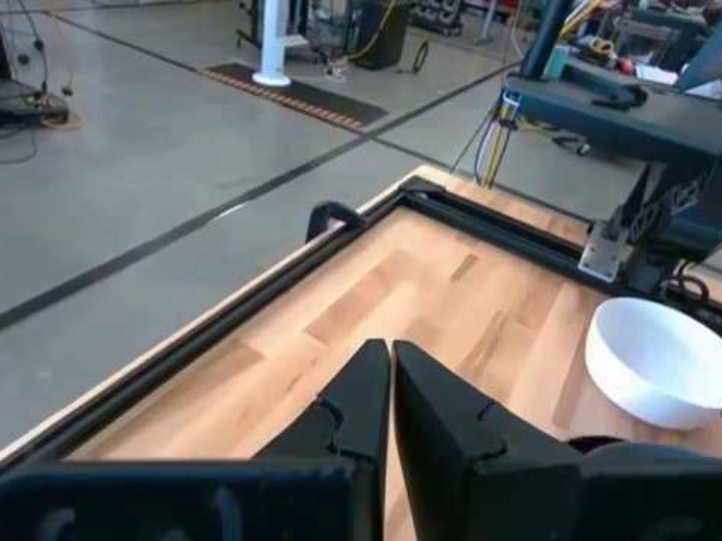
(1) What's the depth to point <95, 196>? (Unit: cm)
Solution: 220.8 cm
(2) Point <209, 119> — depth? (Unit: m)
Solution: 3.044 m
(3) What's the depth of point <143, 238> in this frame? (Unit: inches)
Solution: 79.9 in
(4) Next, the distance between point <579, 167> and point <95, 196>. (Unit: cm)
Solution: 302.8 cm
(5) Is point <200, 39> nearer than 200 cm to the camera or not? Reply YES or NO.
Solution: NO
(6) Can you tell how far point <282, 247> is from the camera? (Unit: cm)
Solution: 213.0 cm
